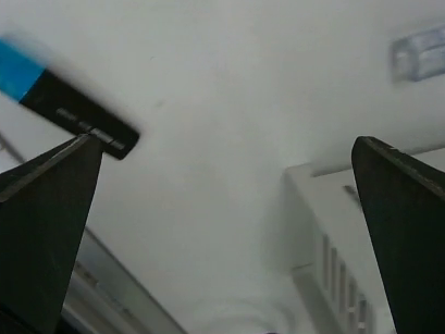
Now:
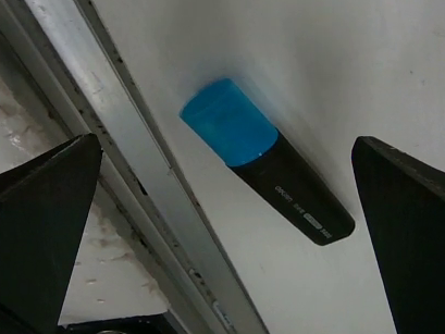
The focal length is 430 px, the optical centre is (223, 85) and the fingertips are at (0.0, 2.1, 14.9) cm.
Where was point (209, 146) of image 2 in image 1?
out of view
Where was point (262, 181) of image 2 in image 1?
[44, 106]
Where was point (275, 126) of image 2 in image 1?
[39, 63]
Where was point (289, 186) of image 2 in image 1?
[72, 107]
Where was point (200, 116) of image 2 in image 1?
out of view
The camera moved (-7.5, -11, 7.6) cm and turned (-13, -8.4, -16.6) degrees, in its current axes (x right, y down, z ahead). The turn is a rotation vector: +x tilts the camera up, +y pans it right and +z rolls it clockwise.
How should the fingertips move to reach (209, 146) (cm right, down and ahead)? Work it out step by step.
Same point in image 1: out of view, so can't triangulate
Estimated depth ~ 17.4 cm
Right of the camera = (x - centre x) * depth / focal length = (209 - 223) * 17.4 / 430 = -0.6 cm
Down from the camera = (y - centre y) * depth / focal length = (146 - 85) * 17.4 / 430 = 2.5 cm
Offset = (right, down, depth) - fingertips = (-0.6, 2.5, 17.4) - (0.0, 2.1, 14.9) = (-0.6, 0.4, 2.5) cm
Would the fingertips close on that exact spot? no
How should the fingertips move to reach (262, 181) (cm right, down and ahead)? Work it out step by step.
Same point in image 1: (44, 106)
Lens distortion: small
Without the rotation = (44, 106) rotated by (13, 8.4, 16.6) degrees = (125, -32)
Shift in y = -32 - 181 = -213 px
Pixels from centre = -32 - 85 = -117 px
Depth = (focal length * move down - pixels from centre * move ahead) / shift = (430 * (-11) - (-117) * 7.6) / (-213) = (-4730 - (-889.2)) / (-213) = -3840.8 / (-213) = 18.0 cm
Right of the camera = (x - centre x) * depth / focal length = (262 - 223) * 18.0 / 430 = 1.6 cm
Down from the camera = (y - centre y) * depth / focal length = (181 - 85) * 18.0 / 430 = 4.0 cm
Offset = (right, down, depth) - fingertips = (1.6, 4.0, 18.0) - (0.0, 2.1, 14.9) = (1.6, 1.9, 3.1) cm
Would the fingertips close on that exact spot? no
